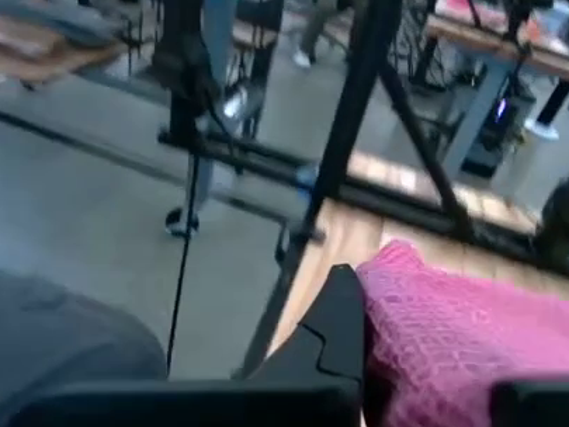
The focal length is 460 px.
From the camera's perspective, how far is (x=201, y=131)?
2.401 feet

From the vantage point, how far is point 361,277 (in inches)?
3.78

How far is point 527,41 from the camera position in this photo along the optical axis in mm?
1951

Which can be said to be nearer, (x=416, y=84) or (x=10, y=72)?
(x=10, y=72)

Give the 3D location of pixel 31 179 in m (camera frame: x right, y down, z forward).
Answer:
(-0.975, -0.133, 1.810)

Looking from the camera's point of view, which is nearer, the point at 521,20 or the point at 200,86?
the point at 200,86

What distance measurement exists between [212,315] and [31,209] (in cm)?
78.8

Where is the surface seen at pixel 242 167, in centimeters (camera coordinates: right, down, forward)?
(-6.7, -7.3, 73.8)

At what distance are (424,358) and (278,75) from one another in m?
3.381

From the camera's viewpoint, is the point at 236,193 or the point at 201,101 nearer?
the point at 201,101

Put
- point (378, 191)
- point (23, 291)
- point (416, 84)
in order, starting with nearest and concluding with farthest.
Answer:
point (23, 291) → point (378, 191) → point (416, 84)

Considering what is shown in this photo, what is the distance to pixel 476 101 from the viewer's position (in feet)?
7.077

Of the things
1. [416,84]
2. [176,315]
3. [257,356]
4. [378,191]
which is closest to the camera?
[257,356]

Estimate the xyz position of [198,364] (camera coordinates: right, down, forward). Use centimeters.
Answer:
(-24.4, 43.2, 131.8)

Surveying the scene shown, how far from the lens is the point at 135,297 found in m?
1.469

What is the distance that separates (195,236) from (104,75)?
28.18 inches

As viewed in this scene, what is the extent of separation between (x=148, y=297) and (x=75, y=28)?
3.674 feet

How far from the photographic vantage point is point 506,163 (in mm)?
2937

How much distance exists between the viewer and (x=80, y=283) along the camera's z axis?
4.807 feet

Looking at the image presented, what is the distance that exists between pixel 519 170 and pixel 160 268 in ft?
7.907

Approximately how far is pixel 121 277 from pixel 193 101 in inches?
38.97

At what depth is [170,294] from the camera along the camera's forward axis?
1.504 metres

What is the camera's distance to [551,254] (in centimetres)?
67.7
